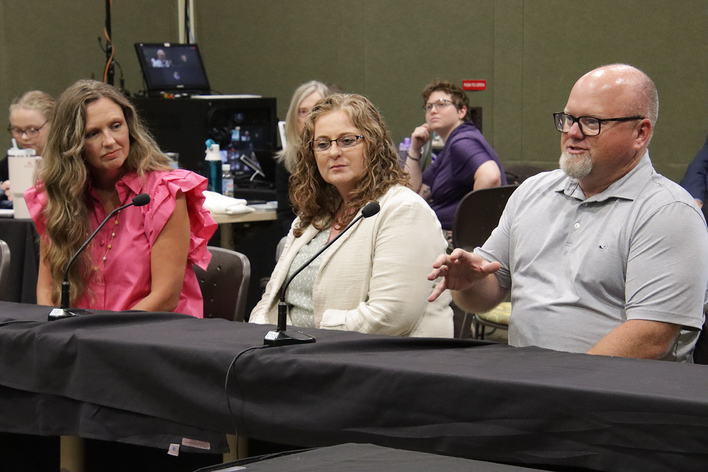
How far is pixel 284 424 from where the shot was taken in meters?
2.49

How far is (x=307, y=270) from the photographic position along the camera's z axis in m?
4.54

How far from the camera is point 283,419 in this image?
2.50m

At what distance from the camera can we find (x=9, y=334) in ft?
10.0

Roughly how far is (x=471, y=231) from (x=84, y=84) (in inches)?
82.6

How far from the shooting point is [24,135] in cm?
817

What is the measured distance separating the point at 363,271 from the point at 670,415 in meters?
2.31

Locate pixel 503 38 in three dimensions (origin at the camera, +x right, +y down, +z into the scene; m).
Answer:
(1.11, -1.47, 11.33)

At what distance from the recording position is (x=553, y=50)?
1093 centimetres

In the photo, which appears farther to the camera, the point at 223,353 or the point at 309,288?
the point at 309,288

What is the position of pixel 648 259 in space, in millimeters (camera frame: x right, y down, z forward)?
(651, 53, 3379)

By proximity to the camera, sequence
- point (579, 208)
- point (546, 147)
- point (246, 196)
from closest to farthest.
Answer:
1. point (579, 208)
2. point (246, 196)
3. point (546, 147)

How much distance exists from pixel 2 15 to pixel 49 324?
29.7ft

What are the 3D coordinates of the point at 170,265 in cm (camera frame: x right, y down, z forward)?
(-54, 9, 452)

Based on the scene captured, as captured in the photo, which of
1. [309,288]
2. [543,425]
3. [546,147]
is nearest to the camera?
[543,425]

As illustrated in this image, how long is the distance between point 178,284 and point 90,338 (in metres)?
1.62

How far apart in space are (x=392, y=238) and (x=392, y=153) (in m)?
0.48

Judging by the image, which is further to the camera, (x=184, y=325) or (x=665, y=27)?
(x=665, y=27)

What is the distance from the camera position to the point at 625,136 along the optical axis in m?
3.61

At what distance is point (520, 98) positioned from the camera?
11270 millimetres

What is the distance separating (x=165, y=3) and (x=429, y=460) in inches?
489

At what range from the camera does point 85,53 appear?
42.1ft

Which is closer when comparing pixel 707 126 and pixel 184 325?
pixel 184 325
